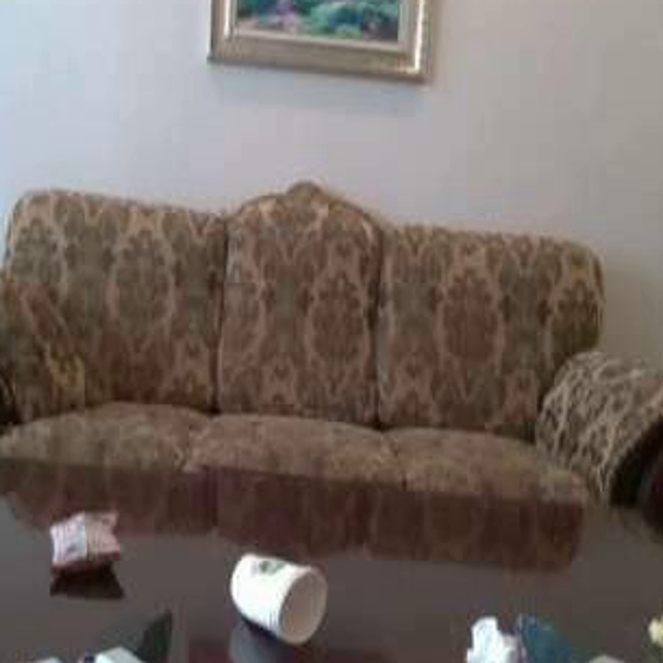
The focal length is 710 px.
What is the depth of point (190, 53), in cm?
263.2
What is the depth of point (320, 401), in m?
2.367
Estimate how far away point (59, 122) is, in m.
2.654
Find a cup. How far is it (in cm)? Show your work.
Position in the image: (281, 594)
Endpoints: (233, 572), (323, 617)
Span in pixels = sqrt((323 - 233)^2 + (617 - 572)^2) = 101 px
Real span: about 11.8 cm
Depth = focal length * real span / span in pixels = 710 * 11.8 / 101 = 83.0 cm
